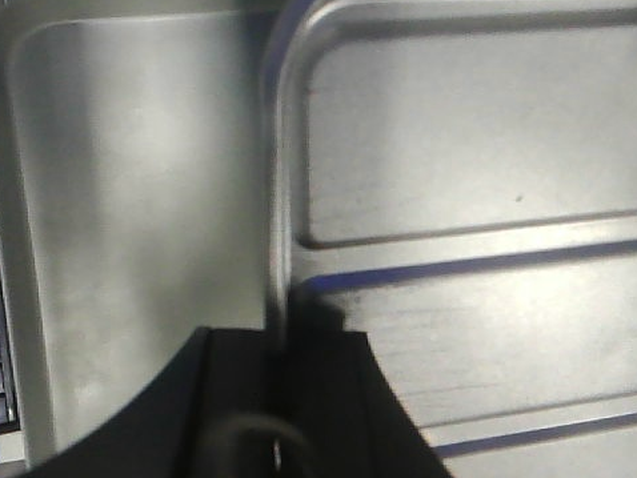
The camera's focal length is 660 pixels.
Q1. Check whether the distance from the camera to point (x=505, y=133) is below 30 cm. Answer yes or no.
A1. yes

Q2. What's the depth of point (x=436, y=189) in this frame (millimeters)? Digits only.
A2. 130

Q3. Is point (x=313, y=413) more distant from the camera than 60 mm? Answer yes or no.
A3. yes

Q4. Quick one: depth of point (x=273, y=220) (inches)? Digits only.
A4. 4.6

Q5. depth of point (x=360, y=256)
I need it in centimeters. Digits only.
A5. 12.6

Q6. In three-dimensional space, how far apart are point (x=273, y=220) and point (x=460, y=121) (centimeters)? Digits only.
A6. 4.1

